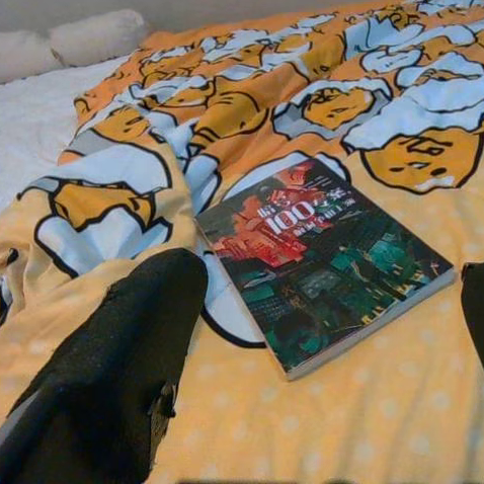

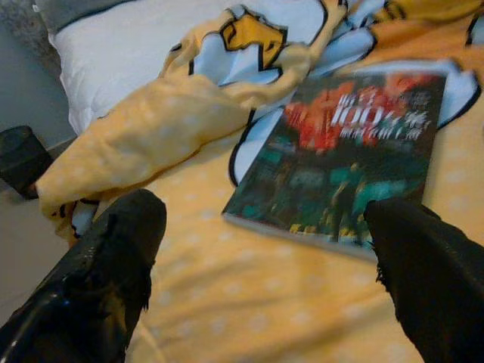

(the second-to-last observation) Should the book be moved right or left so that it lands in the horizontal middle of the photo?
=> left
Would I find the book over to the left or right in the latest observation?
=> right
